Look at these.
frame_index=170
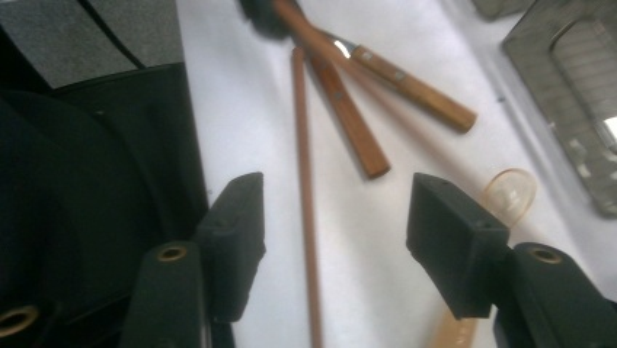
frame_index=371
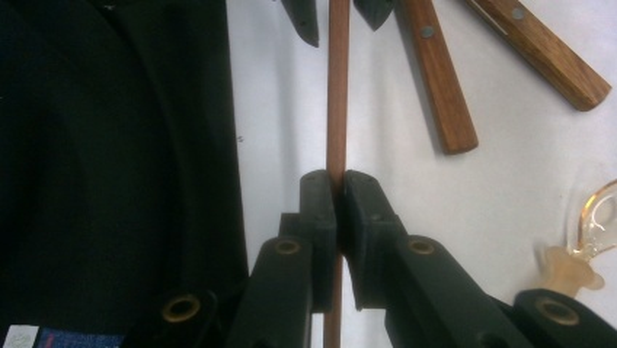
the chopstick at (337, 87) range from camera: 9 cm
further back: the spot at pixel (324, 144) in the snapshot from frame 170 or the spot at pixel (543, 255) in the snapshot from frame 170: the spot at pixel (324, 144) in the snapshot from frame 170
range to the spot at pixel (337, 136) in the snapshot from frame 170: 22 cm
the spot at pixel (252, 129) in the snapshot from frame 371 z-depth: 16 cm
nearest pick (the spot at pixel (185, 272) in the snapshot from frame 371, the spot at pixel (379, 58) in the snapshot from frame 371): the spot at pixel (379, 58) in the snapshot from frame 371
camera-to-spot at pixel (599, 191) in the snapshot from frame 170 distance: 20 cm
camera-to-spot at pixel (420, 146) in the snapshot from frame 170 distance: 22 cm
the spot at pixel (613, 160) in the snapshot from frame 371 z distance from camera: 16 cm
